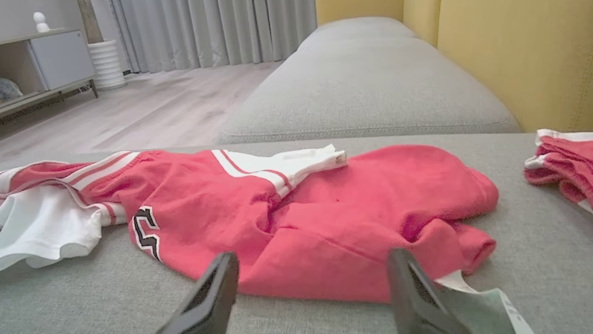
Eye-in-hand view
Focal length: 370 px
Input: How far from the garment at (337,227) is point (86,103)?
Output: 326.2 cm
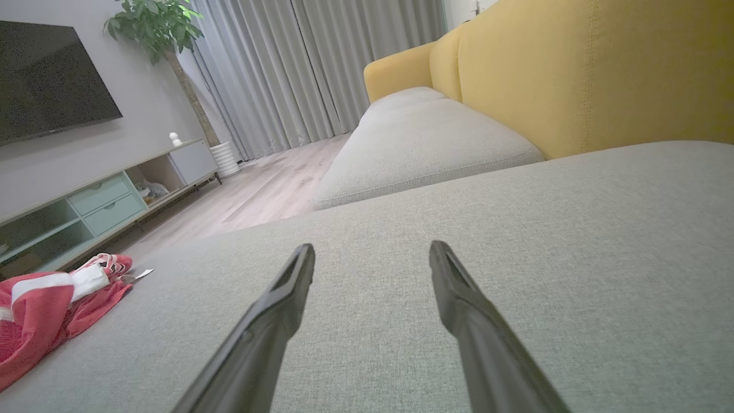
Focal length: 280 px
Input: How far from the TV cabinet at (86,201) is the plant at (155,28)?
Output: 193.2 cm
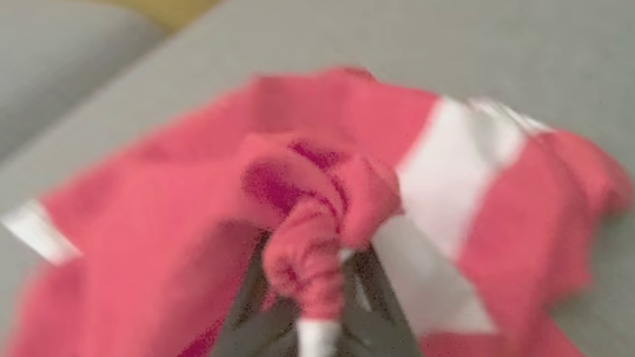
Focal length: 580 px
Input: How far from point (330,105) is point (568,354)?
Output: 12.6 cm
